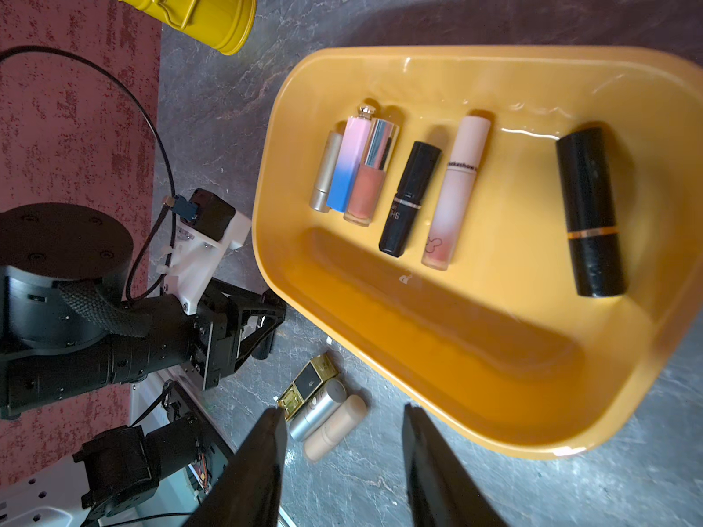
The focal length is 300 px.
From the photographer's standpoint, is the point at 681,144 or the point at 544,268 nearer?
the point at 681,144

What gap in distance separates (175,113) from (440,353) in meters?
0.518

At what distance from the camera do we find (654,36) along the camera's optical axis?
0.150m

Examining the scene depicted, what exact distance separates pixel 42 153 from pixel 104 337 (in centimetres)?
47.5

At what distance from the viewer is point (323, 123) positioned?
246 millimetres

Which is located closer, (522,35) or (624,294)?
(624,294)

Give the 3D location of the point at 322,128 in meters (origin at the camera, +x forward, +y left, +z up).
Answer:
(0.248, 0.025, 0.107)

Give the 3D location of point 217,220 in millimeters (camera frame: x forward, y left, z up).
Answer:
(236, 109, 33)

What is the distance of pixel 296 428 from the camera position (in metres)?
0.296

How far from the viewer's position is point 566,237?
173mm

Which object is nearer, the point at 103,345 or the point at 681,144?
the point at 681,144

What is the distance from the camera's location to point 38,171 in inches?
17.99

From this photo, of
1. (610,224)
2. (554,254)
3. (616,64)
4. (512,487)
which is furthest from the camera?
(512,487)

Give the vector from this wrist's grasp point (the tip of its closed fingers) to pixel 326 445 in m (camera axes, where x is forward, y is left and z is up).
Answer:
(0.182, 0.021, -0.109)

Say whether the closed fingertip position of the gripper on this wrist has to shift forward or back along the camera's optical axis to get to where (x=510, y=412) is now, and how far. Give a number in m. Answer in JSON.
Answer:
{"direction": "forward", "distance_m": 0.063}

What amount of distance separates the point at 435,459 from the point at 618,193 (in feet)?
0.536

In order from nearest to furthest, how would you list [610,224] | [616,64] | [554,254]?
[616,64]
[610,224]
[554,254]

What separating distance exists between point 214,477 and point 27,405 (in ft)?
1.085

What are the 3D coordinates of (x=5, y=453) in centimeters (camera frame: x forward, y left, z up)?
(52.8, 64.3, -32.9)

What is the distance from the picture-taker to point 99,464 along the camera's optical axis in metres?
0.348

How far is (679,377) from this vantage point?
0.507 ft

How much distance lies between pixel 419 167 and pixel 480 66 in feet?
0.221

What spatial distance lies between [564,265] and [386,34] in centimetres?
20.5

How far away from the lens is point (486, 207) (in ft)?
0.644

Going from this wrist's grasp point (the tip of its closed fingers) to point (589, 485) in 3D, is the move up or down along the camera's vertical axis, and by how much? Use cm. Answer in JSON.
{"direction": "down", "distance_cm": 7.1}

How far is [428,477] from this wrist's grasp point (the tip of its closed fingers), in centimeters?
3.1

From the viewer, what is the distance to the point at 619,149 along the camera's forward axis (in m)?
0.154
